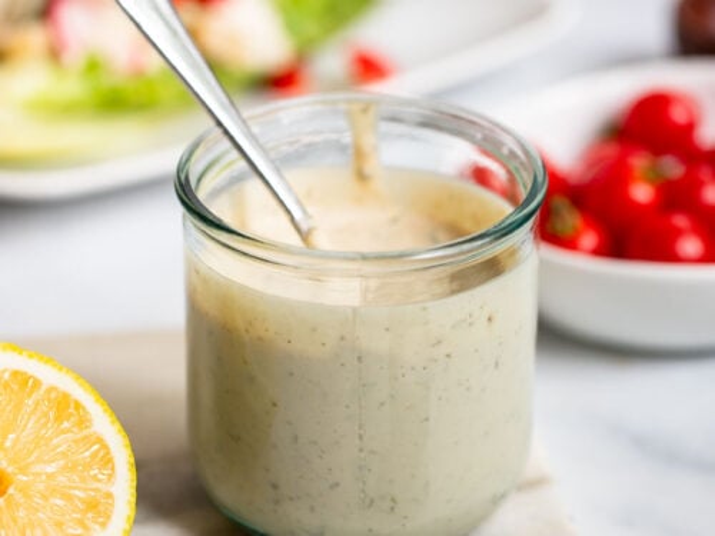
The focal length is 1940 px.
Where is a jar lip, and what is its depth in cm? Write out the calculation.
Location: (363, 257)
Endpoints: (175, 183), (544, 186)
Apparent span = √((544 − 175)² + (186 − 183)²) = 369 px
Physical span ≈ 7.7 cm
Distance = focal length × physical span / apparent span = 1940 × 7.7 / 369 = 40.5 cm
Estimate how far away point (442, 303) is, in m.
0.40
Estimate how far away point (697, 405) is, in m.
0.49
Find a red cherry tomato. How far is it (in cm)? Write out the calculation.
Location: (622, 189)
Endpoints: (588, 212), (658, 163)
Apparent span = √((658 − 588)² + (212 − 163)²) = 85 px
Physical span ≈ 2.3 cm
Distance = focal length × physical span / apparent span = 1940 × 2.3 / 85 = 52.5 cm
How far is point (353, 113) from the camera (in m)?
0.45
